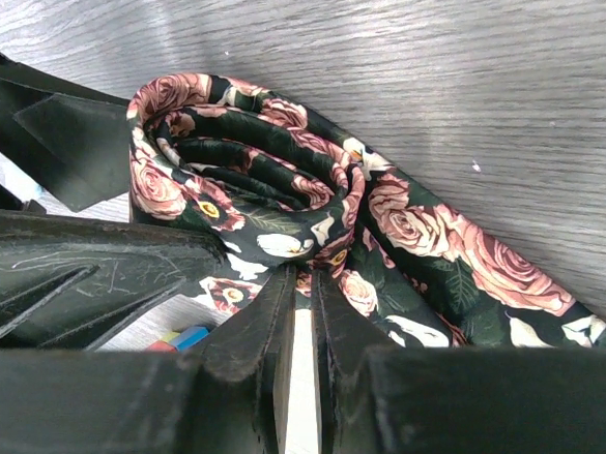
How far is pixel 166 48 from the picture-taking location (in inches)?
7.29

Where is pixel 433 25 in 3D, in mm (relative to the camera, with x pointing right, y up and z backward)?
(34, 53, -115)

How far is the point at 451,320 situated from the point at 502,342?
1.7cm

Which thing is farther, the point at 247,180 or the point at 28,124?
the point at 28,124

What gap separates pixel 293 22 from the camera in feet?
0.463

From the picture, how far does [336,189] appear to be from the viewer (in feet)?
0.458

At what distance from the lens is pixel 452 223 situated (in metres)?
0.130

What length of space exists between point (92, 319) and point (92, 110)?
2.98 inches

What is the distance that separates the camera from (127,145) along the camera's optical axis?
0.175 meters

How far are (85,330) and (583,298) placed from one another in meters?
0.148

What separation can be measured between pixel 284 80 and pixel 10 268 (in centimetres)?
10.0

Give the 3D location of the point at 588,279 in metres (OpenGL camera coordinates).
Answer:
(0.076, -0.014, -0.117)

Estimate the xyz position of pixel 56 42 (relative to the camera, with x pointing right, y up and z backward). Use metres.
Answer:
(-0.132, 0.099, -0.240)

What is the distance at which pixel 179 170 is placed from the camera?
12.5 centimetres

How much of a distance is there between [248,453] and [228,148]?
0.099 meters

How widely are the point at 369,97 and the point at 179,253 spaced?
0.073 metres

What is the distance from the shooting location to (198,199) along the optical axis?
12.6 cm

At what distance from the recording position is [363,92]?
0.447 feet

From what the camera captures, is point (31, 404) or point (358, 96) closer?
point (31, 404)

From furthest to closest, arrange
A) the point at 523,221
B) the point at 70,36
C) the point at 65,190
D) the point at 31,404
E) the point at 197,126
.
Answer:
the point at 70,36 → the point at 65,190 → the point at 197,126 → the point at 523,221 → the point at 31,404

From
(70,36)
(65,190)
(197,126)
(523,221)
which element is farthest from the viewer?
(70,36)

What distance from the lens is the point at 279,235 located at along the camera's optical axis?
0.126m

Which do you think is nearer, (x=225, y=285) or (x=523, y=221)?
(x=523, y=221)
